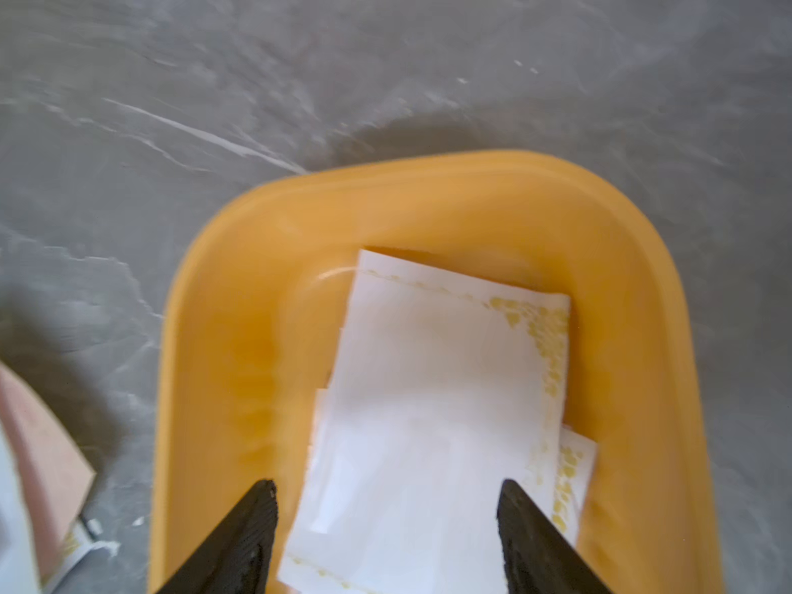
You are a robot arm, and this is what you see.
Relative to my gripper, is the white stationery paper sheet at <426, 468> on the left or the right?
right
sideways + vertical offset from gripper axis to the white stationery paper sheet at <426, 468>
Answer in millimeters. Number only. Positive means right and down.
19, 32
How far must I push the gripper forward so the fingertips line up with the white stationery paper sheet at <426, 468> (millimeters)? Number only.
37
